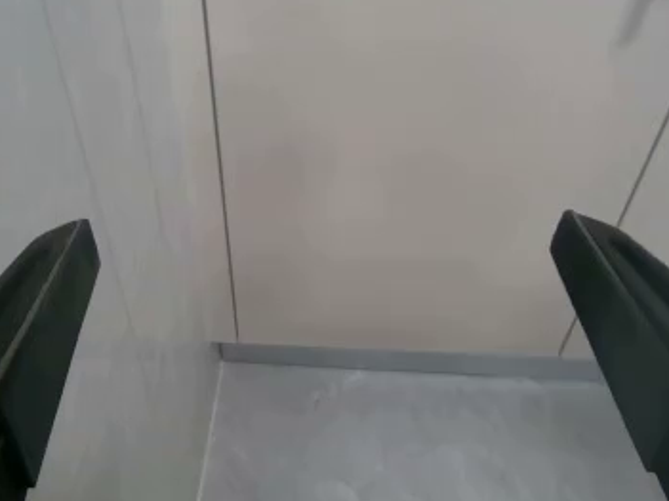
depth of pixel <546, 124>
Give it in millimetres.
Around 575 millimetres.
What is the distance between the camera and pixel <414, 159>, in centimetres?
I'd say 59.6 centimetres.
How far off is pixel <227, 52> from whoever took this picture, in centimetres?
It's 51.9 centimetres away.
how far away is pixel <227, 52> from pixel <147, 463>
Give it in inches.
Estimated: 14.0 inches.
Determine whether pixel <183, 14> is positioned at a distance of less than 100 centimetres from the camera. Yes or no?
yes
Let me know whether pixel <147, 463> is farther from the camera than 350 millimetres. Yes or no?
yes
